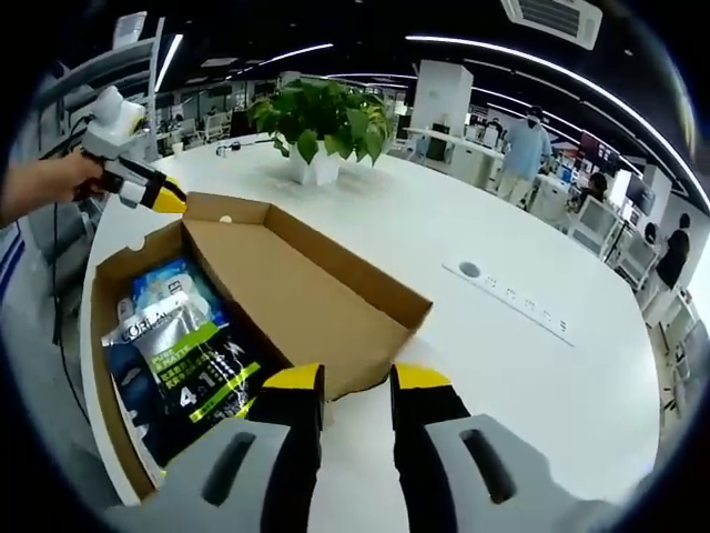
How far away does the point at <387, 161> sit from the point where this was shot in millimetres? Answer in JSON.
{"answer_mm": 898}
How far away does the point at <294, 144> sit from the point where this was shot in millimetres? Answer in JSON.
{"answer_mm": 513}
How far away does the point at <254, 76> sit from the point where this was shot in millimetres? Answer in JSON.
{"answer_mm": 4406}
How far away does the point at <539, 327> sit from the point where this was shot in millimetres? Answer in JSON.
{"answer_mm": 275}
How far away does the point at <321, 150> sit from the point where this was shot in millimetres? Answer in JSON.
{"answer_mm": 528}
